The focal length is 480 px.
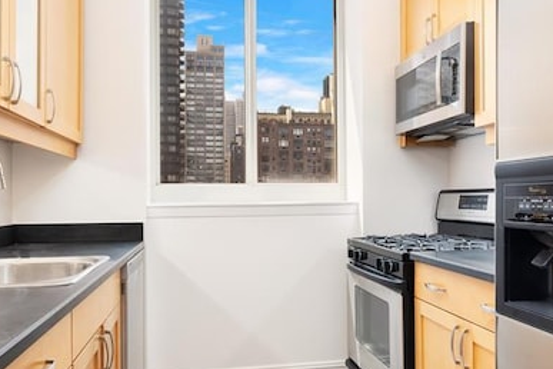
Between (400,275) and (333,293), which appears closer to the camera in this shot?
(400,275)

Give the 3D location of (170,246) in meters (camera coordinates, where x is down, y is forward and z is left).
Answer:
(0.35, 2.69, 0.58)

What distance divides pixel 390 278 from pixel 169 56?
1871mm

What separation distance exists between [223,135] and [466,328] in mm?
1904

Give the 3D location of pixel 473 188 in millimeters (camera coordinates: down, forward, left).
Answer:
(21, 2566, -1060)

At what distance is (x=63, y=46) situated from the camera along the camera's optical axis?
2229 millimetres

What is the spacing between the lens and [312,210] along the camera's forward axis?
9.27 feet

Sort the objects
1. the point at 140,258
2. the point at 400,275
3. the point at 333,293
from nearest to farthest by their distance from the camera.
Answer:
the point at 400,275
the point at 140,258
the point at 333,293

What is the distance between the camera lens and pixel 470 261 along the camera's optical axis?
1650mm

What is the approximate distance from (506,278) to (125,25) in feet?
7.32

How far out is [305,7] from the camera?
10.3 feet

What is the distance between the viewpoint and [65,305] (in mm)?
1023

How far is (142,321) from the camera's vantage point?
93.2 inches

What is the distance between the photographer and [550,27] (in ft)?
3.81

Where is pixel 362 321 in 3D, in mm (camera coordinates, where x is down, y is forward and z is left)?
(711, 2479, -447)

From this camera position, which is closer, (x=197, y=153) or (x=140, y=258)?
(x=140, y=258)

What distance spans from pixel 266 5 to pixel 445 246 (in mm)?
1911

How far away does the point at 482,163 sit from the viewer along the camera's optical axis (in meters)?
2.49

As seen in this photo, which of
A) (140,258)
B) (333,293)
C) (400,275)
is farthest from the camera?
(333,293)

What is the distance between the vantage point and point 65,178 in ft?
8.33

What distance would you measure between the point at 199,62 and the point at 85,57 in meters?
0.69

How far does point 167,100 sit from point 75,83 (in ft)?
2.06
